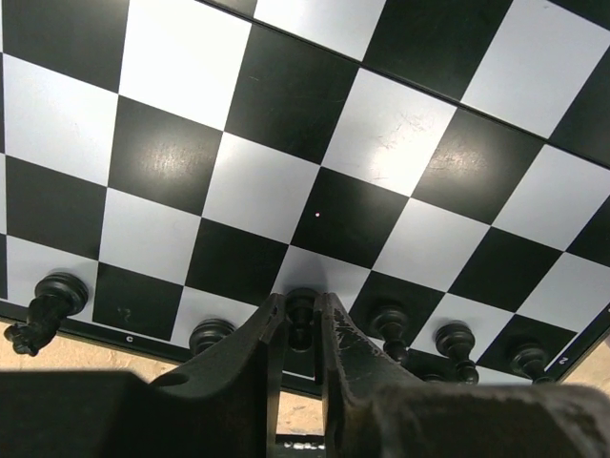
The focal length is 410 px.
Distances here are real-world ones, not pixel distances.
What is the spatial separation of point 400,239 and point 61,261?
12.3 centimetres

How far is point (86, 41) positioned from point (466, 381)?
0.537ft

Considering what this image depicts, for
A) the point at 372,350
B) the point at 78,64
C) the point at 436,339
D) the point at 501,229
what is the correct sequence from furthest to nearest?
the point at 436,339
the point at 501,229
the point at 78,64
the point at 372,350

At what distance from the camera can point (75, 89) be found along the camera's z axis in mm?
122

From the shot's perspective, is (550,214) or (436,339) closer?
(550,214)

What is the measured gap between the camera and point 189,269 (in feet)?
0.50

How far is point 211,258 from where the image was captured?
149 mm

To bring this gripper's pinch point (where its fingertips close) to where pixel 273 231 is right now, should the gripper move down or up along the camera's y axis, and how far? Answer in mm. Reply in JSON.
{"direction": "up", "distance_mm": 26}

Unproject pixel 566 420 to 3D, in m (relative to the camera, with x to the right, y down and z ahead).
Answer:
(0.020, 0.015, 0.030)

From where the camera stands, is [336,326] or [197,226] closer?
[336,326]

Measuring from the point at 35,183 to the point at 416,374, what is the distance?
0.16 m

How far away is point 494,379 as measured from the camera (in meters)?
0.18

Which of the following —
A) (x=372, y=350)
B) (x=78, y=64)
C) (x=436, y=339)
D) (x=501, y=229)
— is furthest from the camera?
(x=436, y=339)

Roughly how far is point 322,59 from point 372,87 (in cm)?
1.6

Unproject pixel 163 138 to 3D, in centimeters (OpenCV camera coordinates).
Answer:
(-4.3, -2.8, 12.8)

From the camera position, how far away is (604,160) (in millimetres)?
125

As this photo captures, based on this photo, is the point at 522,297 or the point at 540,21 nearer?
the point at 540,21

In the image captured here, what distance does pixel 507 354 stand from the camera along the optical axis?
170 mm

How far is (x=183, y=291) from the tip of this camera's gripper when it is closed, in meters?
0.05

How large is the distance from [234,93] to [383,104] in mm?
44

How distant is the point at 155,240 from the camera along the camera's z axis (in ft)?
0.48

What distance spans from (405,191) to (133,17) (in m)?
0.09

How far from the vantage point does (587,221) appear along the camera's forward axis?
13.7cm

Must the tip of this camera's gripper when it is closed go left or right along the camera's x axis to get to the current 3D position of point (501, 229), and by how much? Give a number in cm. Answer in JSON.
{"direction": "right", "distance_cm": 6.8}

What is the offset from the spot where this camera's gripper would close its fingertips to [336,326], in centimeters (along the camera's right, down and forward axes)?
(0.8, -0.1, -4.2)

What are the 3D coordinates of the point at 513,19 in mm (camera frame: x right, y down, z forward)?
(56, -56, 107)

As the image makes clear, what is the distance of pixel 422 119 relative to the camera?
122mm
